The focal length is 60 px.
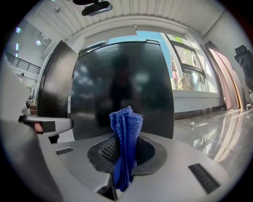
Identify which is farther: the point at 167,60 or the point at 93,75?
the point at 167,60

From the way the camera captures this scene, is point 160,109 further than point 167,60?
No

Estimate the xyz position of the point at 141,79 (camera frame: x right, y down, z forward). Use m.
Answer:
(0.042, -0.067, 0.172)

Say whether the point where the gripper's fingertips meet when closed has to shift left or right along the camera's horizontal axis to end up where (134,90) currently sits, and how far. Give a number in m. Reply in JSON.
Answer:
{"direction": "right", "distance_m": 0.027}

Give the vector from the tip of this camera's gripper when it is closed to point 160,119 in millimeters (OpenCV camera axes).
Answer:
(105, 0, 56)

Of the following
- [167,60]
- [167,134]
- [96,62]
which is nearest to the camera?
[167,134]

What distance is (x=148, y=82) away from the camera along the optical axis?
0.556 ft

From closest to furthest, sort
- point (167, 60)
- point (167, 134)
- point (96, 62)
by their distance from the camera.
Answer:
1. point (167, 134)
2. point (96, 62)
3. point (167, 60)

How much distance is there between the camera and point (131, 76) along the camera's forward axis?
17.5 cm

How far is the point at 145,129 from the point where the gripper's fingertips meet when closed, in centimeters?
9.0

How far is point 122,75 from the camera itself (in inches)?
6.99

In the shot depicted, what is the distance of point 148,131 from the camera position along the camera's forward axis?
16.4 cm

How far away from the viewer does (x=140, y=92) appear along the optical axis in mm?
171

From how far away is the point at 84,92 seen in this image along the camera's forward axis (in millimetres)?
192

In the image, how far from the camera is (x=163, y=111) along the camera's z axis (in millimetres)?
163

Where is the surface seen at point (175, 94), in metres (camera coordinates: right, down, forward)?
(0.593, -0.092, 0.627)

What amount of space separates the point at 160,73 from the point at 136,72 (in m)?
0.075

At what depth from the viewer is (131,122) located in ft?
0.262

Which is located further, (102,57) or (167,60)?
(167,60)

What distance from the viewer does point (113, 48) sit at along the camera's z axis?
0.611 ft

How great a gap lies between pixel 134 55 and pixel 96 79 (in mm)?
159

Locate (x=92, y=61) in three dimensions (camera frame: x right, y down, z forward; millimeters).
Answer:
(-147, -165, 196)

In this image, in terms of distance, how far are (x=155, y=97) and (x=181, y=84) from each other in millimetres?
942

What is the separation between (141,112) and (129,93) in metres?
0.066

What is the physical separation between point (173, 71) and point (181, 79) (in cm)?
72.4

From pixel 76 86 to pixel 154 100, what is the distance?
31.0 cm

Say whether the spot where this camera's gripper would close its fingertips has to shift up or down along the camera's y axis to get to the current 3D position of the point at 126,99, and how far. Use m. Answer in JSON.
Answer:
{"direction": "up", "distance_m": 0.058}
